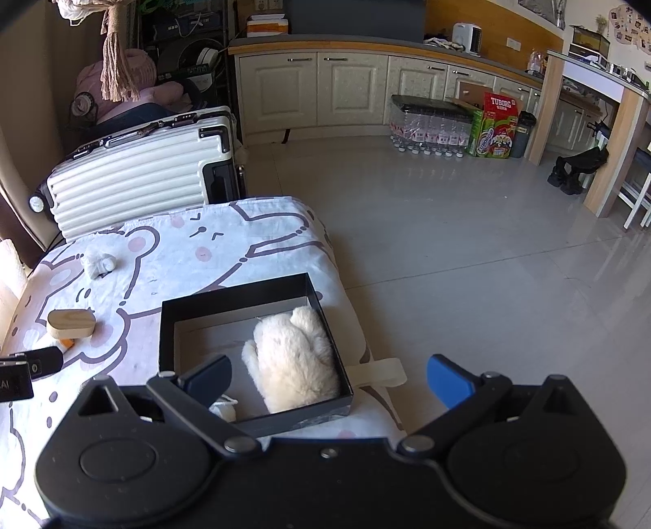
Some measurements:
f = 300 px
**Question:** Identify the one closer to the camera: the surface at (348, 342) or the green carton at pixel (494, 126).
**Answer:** The surface at (348, 342)

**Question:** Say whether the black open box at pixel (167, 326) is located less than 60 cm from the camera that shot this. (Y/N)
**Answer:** Y

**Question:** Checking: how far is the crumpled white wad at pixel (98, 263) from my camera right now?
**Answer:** Approximately 45.6 cm

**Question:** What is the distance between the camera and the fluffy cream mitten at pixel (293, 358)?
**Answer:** Approximately 29.5 cm

